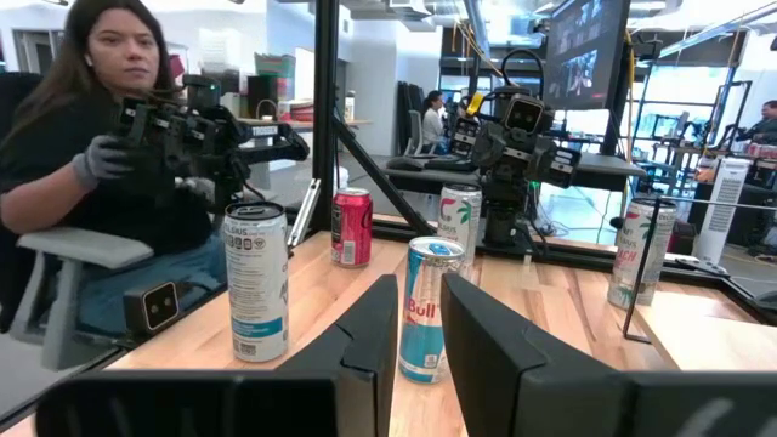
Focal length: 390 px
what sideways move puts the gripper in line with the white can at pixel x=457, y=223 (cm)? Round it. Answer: right: 9cm
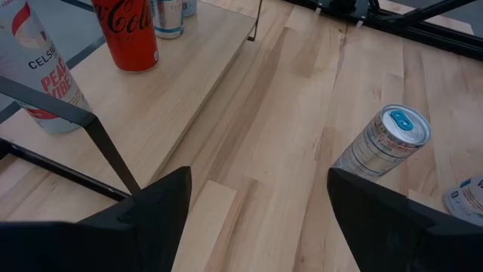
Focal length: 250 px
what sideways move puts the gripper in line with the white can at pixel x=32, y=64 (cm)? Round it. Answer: left: 20cm
